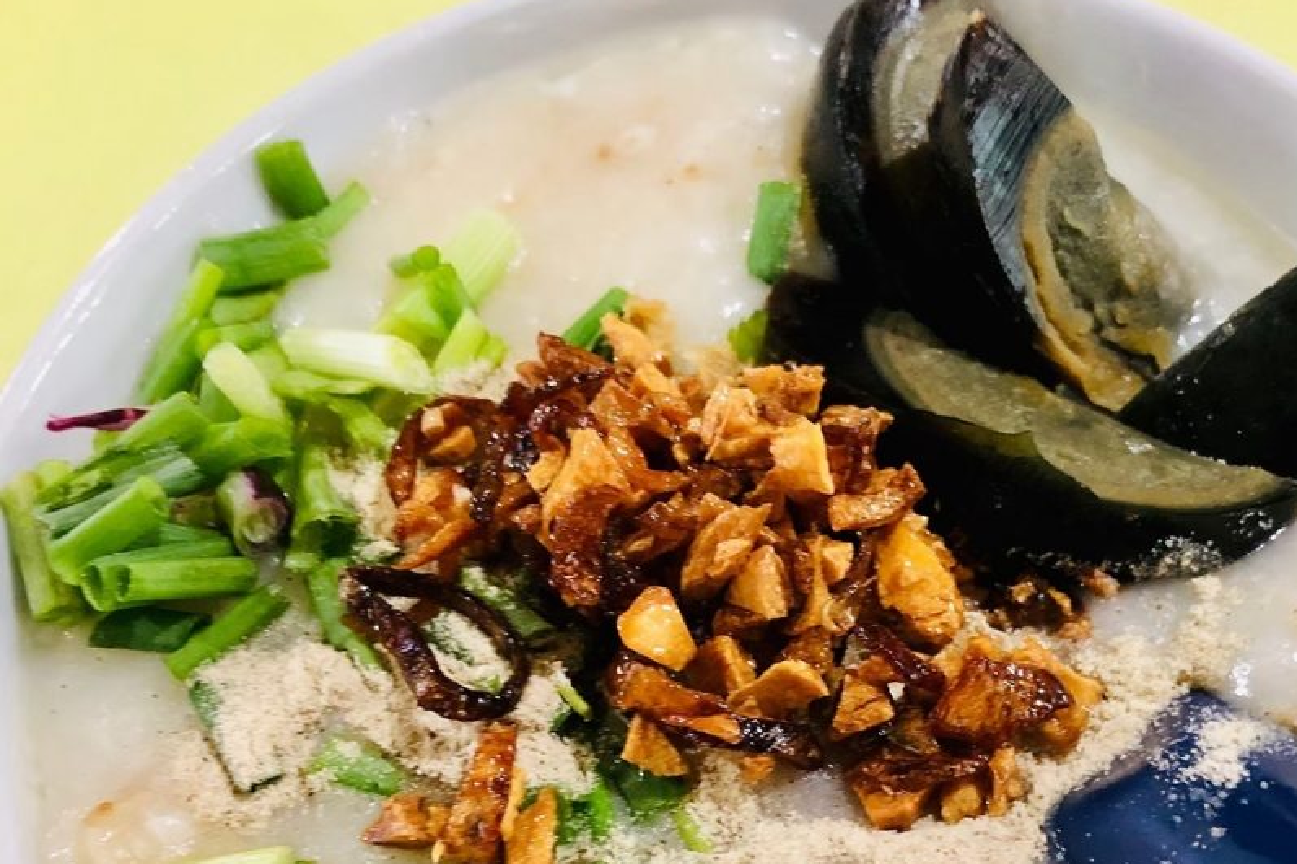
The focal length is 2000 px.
Depth reading at the century egg slice @ (x=1027, y=451)?
Answer:
Approx. 19.8 centimeters.
What's the distance to the spot at pixel (x=106, y=716) from the camera position?
Answer:
Approx. 20.4 centimeters.
Depth to the spot at pixel (x=205, y=693), please.
Answer:
Approx. 20.1 centimeters.
Find the depth of the spot at pixel (x=137, y=638).
Answer:
Approx. 20.5 centimeters.
what is distance of the spot at pixel (x=158, y=628) to the camera
Answer:
Approx. 20.6 centimeters.
Find the distance between the spot at pixel (x=158, y=628) and the century egg slice @ (x=1027, y=451).
Answer:
Approx. 9.1 centimeters.
The spot at pixel (x=106, y=716) is how far from the spot at pixel (x=205, y=693)?
Answer:
Approx. 1.2 centimeters.
